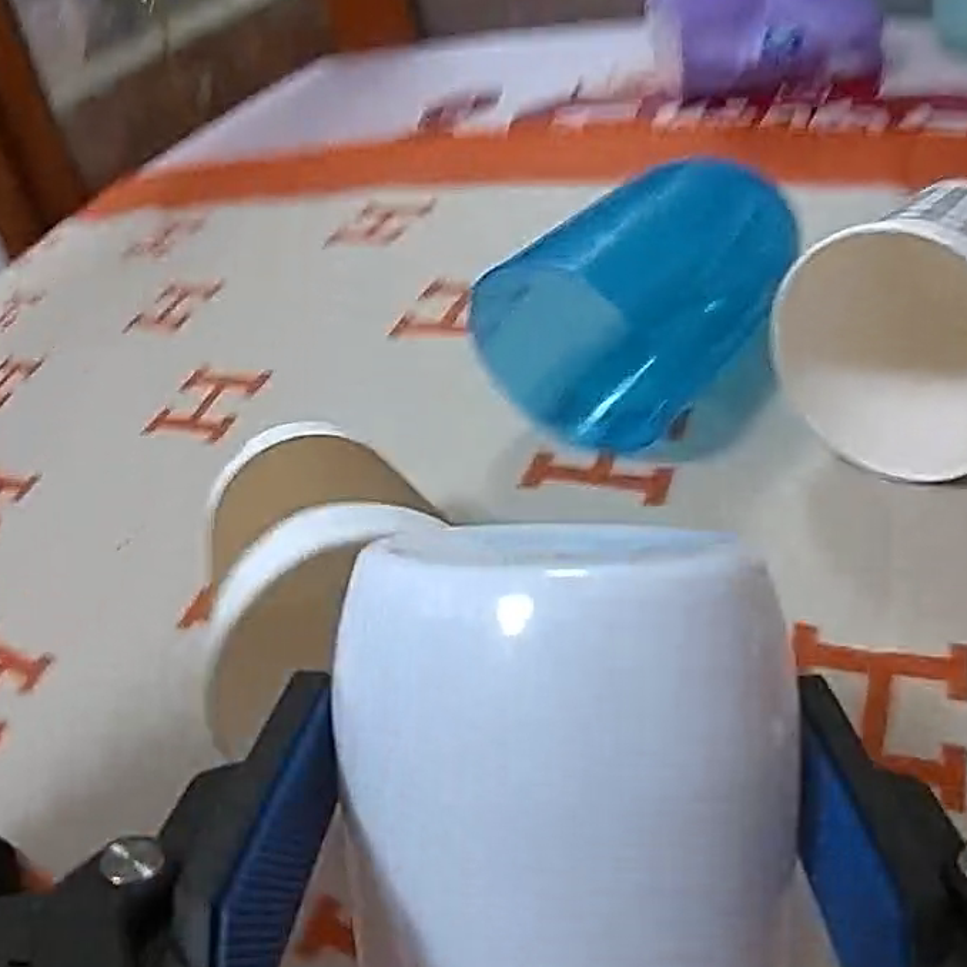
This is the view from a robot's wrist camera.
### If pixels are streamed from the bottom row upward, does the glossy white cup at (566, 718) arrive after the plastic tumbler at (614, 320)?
no

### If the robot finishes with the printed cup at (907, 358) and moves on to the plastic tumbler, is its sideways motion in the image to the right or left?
left

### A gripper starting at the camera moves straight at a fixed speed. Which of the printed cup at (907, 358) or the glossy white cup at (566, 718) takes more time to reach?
the printed cup

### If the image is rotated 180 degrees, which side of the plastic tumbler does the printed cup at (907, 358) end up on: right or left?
left

